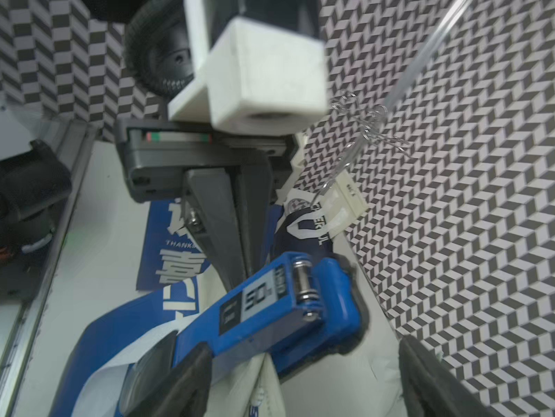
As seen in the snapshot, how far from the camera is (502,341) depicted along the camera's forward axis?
1.430 ft

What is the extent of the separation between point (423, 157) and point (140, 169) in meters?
0.709

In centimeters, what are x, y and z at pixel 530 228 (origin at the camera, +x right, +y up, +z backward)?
(49.5, -3.5, -43.4)

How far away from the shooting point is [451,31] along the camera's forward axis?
62.8 centimetres

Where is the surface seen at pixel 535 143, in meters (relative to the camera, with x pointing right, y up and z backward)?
(0.519, 0.122, -0.450)

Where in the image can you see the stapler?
[265,310]

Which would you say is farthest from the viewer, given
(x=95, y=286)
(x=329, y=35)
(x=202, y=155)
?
(x=329, y=35)

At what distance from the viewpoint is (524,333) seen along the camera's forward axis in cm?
41.4

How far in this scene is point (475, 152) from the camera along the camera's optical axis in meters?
0.533

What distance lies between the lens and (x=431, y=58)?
661 mm

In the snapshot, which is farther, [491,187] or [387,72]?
[387,72]

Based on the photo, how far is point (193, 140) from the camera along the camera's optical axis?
0.428 ft

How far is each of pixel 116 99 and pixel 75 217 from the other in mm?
269

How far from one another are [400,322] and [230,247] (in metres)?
0.650

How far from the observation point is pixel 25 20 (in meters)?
0.436

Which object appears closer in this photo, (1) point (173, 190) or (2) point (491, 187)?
(1) point (173, 190)

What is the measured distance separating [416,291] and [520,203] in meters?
0.280

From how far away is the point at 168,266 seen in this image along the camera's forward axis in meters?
0.365
